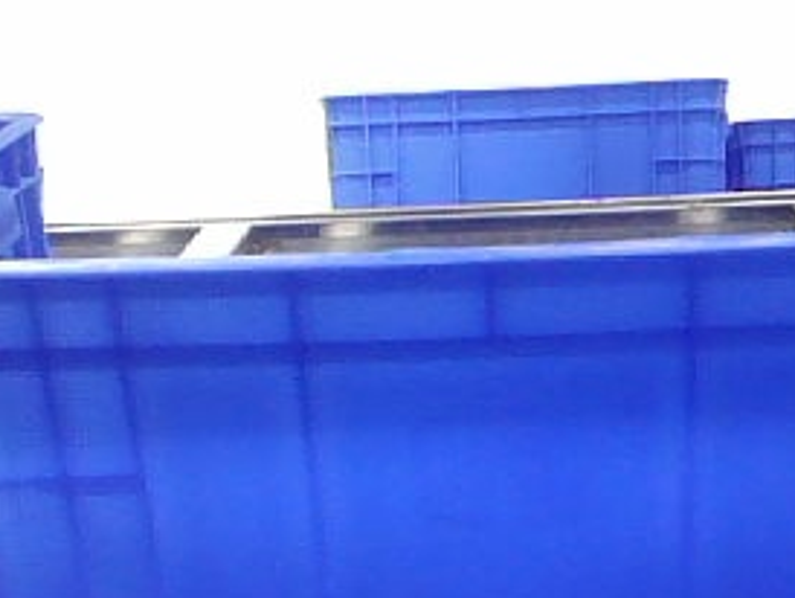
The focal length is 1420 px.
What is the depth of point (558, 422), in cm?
50.5
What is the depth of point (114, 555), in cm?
53.6
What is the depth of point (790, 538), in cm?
51.9
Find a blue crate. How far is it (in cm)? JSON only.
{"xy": [581, 140], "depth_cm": 144.3}
